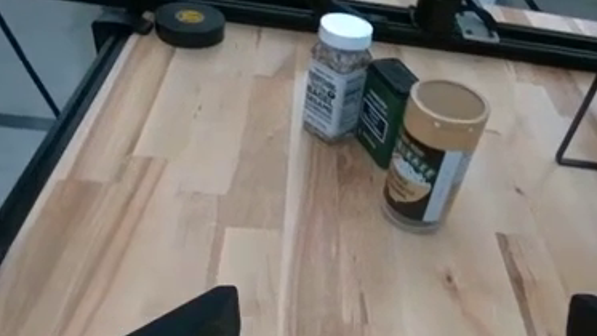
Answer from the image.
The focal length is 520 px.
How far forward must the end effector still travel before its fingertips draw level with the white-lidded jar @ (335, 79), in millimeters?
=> 365 mm
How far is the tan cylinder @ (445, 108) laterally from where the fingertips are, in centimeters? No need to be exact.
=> 5 cm right
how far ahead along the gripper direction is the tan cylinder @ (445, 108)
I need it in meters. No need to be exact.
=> 0.29 m
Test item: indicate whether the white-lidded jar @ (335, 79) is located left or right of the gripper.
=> left
